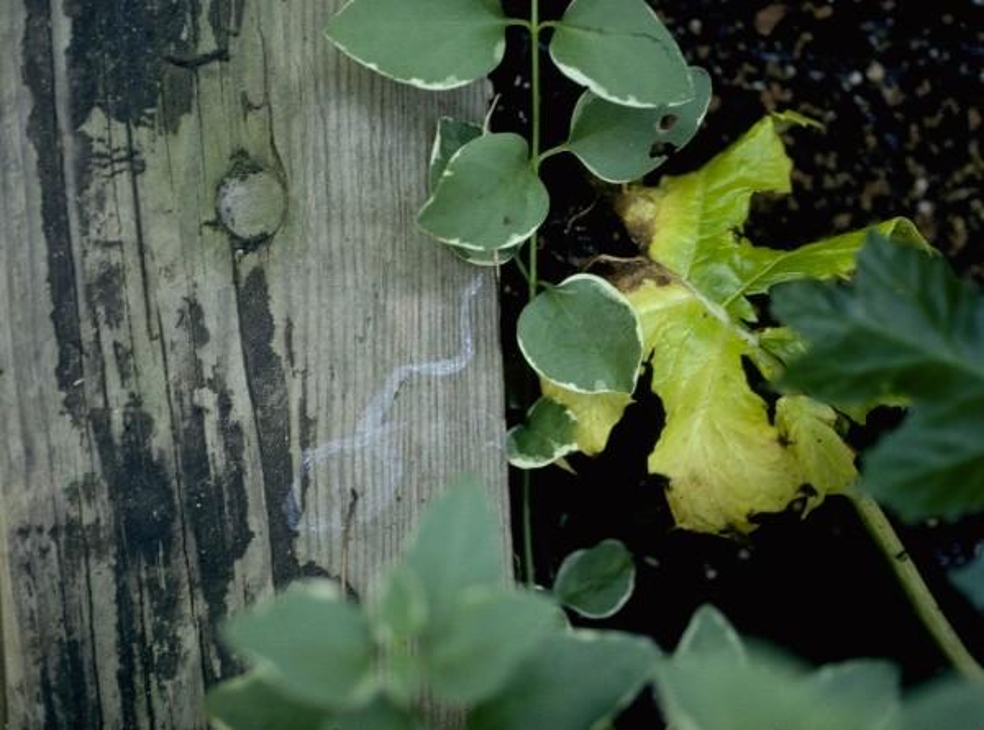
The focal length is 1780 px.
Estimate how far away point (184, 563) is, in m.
0.485
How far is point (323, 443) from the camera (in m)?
0.494
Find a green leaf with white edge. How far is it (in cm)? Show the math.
Pixel: (310, 645)
Endpoints: (245, 614), (374, 681)
Apparent span = √((374 − 245)² + (681 − 614)²) = 145 px
Real span ≈ 3.0 cm
Distance = focal length × real span ÷ apparent span = 1780 × 3.0 ÷ 145 = 36.8 cm
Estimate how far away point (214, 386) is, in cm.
48.4
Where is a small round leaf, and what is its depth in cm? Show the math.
Pixel: (487, 196)
Endpoints: (438, 238), (528, 159)
Apparent span = √((528 − 438)² + (238 − 159)²) = 120 px
Real span ≈ 3.3 cm
Distance = focal length × real span ÷ apparent span = 1780 × 3.3 ÷ 120 = 49.0 cm
